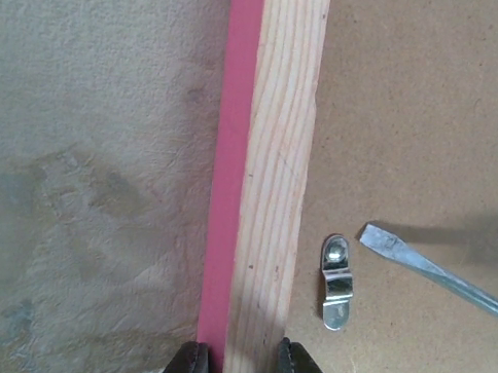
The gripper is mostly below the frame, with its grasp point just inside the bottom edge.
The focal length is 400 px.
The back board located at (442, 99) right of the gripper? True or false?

true

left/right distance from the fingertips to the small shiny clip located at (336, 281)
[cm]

2.4 right

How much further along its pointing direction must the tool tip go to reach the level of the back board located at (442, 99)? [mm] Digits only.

37

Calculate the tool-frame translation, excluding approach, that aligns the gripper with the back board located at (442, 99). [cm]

5.2 right; 5.6 up

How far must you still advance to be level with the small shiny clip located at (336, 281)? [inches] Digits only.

0.6

